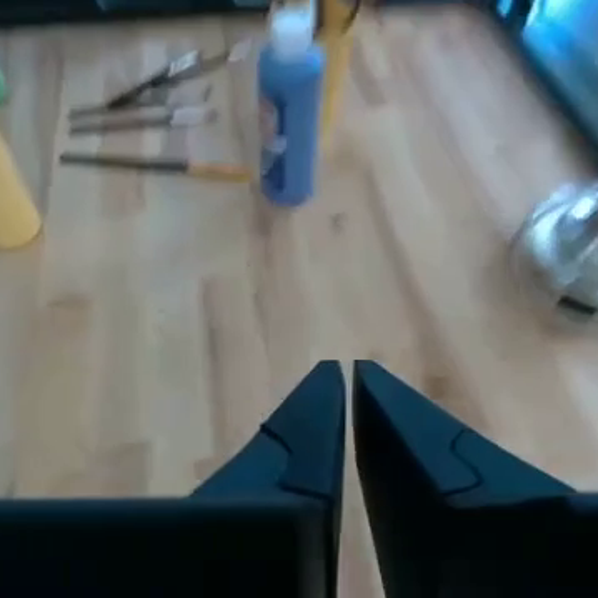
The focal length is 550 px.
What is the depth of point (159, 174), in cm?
51.9
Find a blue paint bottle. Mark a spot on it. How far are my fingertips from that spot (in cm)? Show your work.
Where the fingertips would meet: pixel (360, 389), depth ≈ 10.9 cm
Blue paint bottle: pixel (294, 59), depth ≈ 39.1 cm
Ahead = object depth - fingertip depth = 39.1 - 10.9 = 28.2 cm
Right of the fingertips ≈ -2.1 cm
Down from the fingertips ≈ -19.0 cm
Distance = sqrt(ahead^2 + right^2 + down^2) = sqrt(28.2^2 + (-2.1)^2 + (-19.0)^2) = 34.1 cm
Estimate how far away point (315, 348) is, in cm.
41.6
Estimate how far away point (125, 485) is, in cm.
35.0
